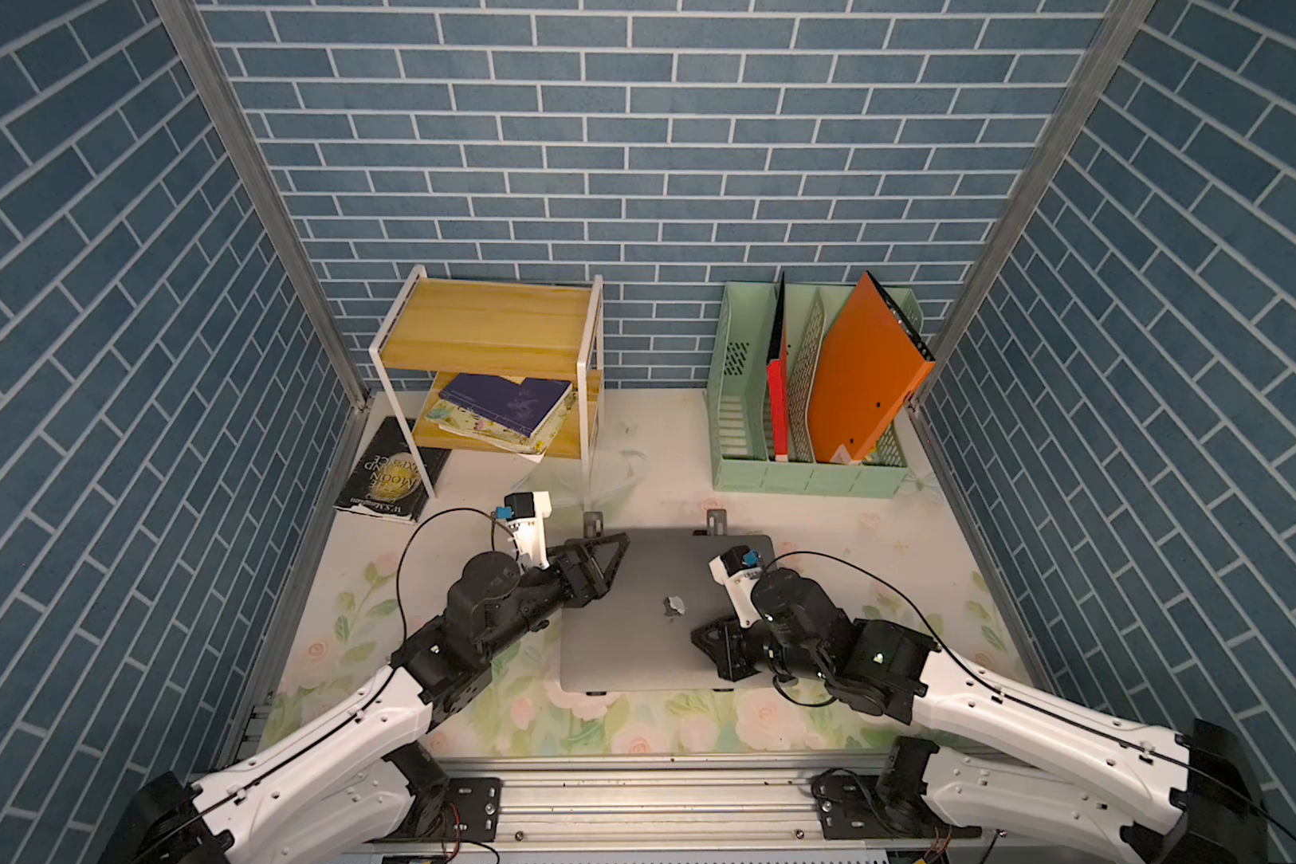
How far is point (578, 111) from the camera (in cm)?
83.9
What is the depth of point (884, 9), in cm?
75.2
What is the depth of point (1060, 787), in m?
0.545
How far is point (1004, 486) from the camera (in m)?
1.009
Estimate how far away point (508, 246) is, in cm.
100.5
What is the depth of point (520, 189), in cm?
93.3
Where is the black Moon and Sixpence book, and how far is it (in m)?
(386, 477), 1.073 m
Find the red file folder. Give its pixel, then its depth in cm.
(777, 358), 86.4 cm
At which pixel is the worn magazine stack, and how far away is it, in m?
(442, 413), 0.965 m
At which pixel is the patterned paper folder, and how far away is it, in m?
(813, 327), 1.066 m
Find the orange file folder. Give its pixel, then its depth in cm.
(887, 366), 87.8 cm
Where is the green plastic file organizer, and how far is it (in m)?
(814, 390), 1.049 m
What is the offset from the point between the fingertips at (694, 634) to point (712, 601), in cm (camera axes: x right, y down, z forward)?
3.7, -2.0, 8.3
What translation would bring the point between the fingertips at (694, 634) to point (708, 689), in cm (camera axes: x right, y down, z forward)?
3.1, 10.5, 7.5
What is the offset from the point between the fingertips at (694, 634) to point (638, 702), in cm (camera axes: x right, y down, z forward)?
-7.2, 12.0, 6.8
